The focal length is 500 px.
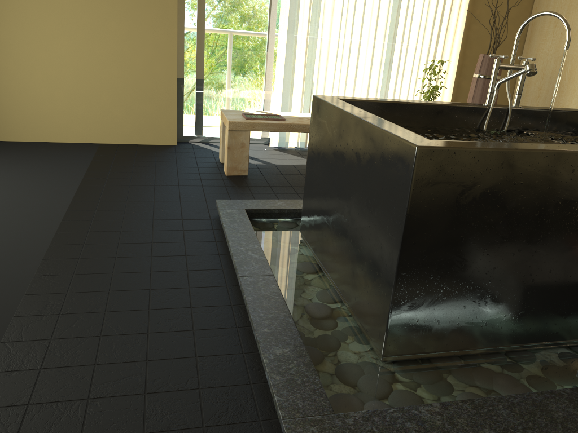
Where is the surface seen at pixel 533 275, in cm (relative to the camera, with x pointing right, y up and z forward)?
(81, -22, 166)

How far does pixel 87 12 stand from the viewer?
12.8ft

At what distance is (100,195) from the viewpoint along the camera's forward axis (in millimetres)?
3020

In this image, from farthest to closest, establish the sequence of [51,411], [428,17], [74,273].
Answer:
1. [428,17]
2. [74,273]
3. [51,411]

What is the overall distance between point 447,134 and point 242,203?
1.18 meters

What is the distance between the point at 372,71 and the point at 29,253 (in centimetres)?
333

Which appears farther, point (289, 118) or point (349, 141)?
point (289, 118)

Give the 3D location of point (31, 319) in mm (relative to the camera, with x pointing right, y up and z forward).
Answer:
(-903, -390, 1755)

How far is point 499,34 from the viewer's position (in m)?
4.06

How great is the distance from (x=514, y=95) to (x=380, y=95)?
144 cm

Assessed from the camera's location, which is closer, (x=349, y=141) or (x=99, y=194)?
(x=349, y=141)

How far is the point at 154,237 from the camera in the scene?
250 cm

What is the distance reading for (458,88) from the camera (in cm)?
486

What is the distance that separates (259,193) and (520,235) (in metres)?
1.96

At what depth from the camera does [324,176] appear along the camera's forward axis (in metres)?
2.21

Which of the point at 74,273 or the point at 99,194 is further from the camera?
the point at 99,194

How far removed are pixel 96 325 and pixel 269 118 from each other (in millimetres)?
2241

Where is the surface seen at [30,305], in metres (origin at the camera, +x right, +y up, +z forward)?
(-0.95, -0.36, 1.84)

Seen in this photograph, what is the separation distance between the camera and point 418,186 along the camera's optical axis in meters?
1.44

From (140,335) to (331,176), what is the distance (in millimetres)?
978

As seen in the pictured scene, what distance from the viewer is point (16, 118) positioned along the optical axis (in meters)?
4.04

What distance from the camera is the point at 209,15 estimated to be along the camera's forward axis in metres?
4.27

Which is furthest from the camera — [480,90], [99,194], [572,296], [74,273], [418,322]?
[480,90]
